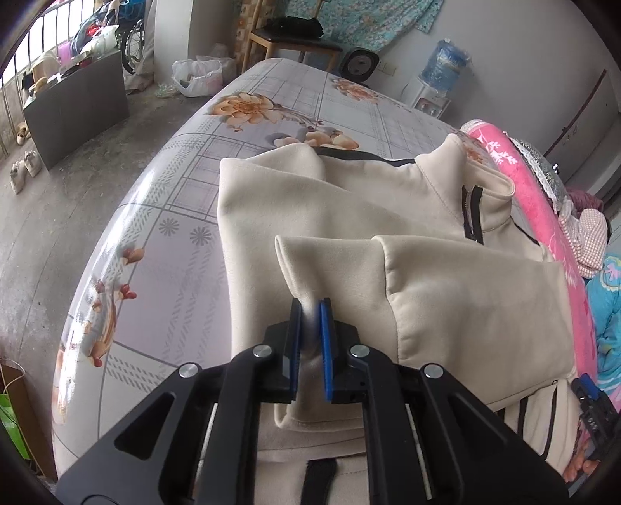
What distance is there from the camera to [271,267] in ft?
0.441

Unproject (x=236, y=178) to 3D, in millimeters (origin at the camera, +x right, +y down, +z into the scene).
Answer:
(-53, -48, 157)

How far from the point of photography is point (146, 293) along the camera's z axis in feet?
0.385

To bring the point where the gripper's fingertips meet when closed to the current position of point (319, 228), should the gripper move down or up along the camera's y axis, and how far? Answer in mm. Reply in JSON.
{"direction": "up", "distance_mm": 48}

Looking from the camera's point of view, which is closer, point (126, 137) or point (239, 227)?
point (239, 227)

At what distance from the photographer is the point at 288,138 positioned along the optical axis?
23.0cm

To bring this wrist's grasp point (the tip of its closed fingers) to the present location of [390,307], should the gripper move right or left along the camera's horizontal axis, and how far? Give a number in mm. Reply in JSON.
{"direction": "right", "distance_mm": 48}

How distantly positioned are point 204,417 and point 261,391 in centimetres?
2.3

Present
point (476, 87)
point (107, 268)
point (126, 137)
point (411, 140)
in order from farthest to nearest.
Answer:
point (476, 87)
point (126, 137)
point (411, 140)
point (107, 268)

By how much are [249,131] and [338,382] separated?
232 mm

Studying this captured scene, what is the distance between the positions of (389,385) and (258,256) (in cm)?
10.0

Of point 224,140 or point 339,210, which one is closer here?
point 339,210

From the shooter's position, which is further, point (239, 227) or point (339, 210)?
point (339, 210)

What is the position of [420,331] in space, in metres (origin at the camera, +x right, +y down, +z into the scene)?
(0.066, 0.051, 0.129)

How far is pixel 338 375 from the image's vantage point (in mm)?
71

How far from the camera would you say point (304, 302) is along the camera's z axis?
0.388 feet

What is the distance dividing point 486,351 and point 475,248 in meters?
0.097

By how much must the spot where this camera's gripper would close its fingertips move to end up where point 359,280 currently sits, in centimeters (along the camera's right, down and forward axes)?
(2.9, -1.6, 0.9)

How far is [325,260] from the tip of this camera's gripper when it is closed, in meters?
0.030

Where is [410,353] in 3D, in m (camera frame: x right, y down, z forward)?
(0.058, 0.063, 0.124)

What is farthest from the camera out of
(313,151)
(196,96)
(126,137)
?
(196,96)

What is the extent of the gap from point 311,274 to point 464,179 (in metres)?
0.238

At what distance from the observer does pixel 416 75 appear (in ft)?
4.363

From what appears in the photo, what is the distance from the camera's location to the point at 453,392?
0.181ft

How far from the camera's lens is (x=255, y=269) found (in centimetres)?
13.1

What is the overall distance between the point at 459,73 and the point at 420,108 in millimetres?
448

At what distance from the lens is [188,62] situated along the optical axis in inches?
34.64
